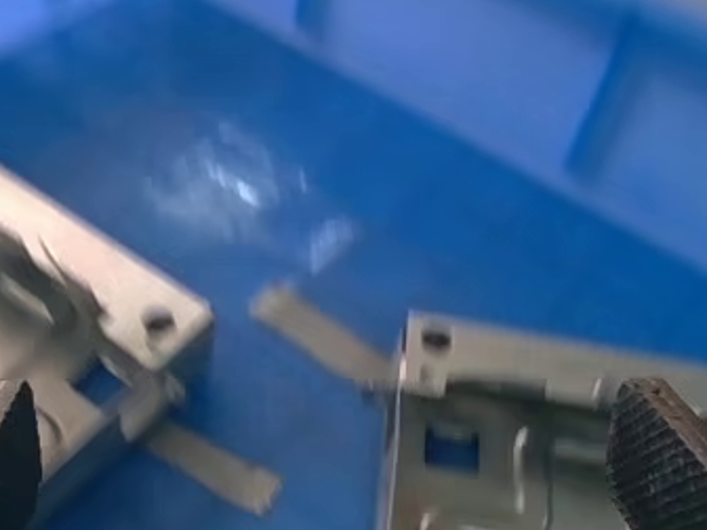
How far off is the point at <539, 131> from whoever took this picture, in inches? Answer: 13.1 in, roughly.
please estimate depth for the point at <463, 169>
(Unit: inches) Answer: Its depth is about 13.4 in.
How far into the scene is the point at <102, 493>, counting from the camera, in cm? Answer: Roughly 23.0 cm.
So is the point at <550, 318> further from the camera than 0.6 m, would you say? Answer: No
